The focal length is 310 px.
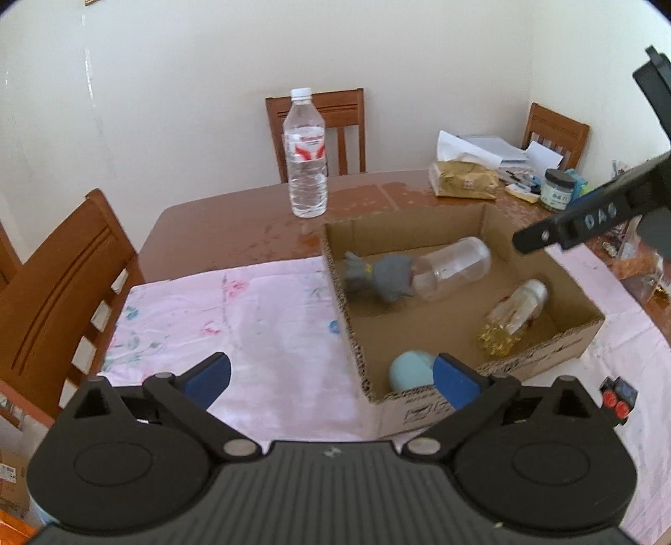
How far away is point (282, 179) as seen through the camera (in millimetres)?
1203

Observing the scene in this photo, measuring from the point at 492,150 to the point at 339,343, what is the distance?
3.996 ft

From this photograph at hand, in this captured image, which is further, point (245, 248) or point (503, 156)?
point (503, 156)

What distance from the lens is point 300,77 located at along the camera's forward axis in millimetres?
1027

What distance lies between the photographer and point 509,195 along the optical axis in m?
0.59

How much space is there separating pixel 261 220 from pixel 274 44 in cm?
88.0

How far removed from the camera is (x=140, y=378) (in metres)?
0.29

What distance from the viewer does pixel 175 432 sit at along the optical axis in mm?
59

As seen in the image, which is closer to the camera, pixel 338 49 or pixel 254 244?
pixel 254 244

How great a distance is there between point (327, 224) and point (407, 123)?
1.10 m

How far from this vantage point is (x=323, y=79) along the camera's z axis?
41.23 inches

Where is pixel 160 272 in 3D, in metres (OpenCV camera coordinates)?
(-0.272, -0.014, 0.446)

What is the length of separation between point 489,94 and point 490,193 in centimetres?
103.7

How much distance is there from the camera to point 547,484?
0.129ft

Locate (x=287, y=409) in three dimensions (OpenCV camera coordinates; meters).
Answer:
(-0.039, 0.116, 0.264)

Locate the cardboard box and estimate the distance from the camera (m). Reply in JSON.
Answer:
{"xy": [557, 360], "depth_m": 0.229}

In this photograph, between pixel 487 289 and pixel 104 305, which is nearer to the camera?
pixel 487 289

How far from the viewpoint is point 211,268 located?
44.2 cm
